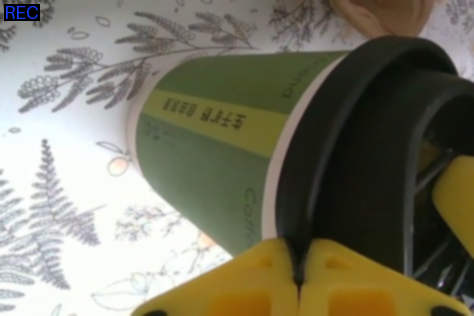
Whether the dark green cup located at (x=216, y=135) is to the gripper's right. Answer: no
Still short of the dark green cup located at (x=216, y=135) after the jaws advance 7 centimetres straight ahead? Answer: no
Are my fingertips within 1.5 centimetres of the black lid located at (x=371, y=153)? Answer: no
